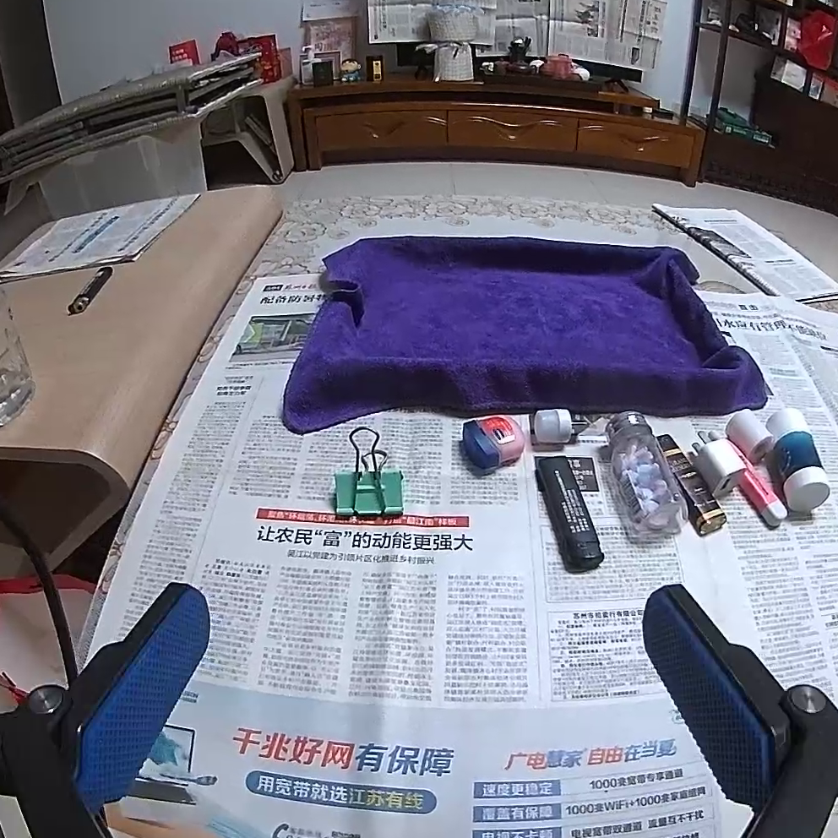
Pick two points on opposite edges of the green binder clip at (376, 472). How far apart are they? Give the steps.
Physical span ≈ 3.8 cm
Edge pixels: (339, 472), (399, 472)
Span in the image = 399 − 339 = 60 px
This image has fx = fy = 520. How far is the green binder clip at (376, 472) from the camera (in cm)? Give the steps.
Distance = focal length × physical span ÷ span in the image = 520 × 3.8 ÷ 60 = 32.9 cm
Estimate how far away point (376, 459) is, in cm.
35.2
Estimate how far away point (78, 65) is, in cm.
180.1
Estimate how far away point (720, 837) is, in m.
0.175
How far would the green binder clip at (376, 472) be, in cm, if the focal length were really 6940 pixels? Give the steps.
Distance = focal length × physical span ÷ span in the image = 6940 × 3.8 ÷ 60 = 439.5 cm
